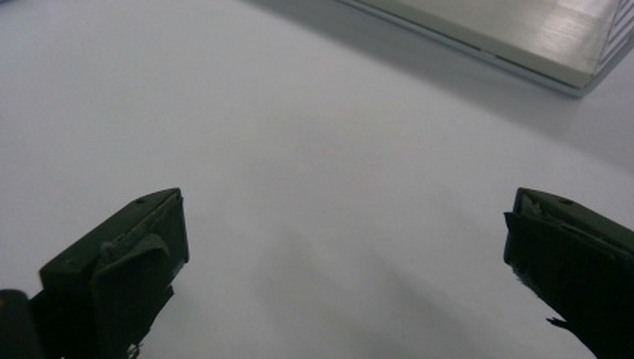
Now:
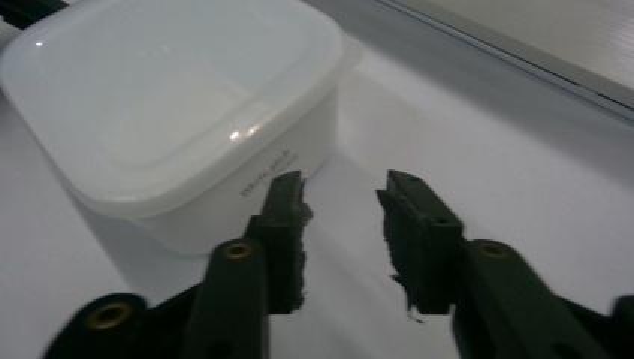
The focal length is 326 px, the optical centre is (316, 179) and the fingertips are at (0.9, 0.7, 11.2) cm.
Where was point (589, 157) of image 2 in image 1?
[497, 107]
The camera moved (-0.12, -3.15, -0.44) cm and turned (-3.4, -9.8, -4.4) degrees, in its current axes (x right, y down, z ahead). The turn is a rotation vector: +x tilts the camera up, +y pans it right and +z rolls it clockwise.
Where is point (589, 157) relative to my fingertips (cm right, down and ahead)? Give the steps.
Match in image 1: (497, 107)
Lens distortion: small
With the camera's turn undone = (497, 107) rotated by (3.4, 9.8, 4.4) degrees = (589, 95)
Parallax in y = 95 − 157 = -62 px
Pixels from centre = 95 − 179 = -84 px
Depth = (focal length × move down − pixels from centre × move ahead) ÷ parallax = (326 × (-3.15) − (-84) × (-0.44)) ÷ (-62) = (-1026.9 − 36.96) ÷ (-62) = -1063.86 ÷ (-62) = 17.2 cm
Right of the camera ≈ 14.6 cm
Down from the camera ≈ -1.1 cm
From the fingertips = (right, down, depth) − fingertips = (14.6, -1.1, 17.2) − (0.9, 0.7, 11.2) = (13.7, -1.8, 6.0) cm
Is that point where the fingertips would close? no
